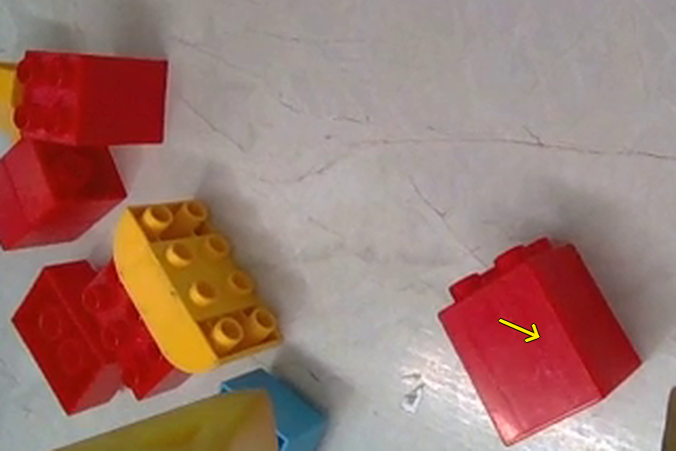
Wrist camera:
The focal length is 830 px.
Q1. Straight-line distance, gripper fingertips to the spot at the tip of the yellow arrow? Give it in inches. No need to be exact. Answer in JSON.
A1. {"result_in": 5}

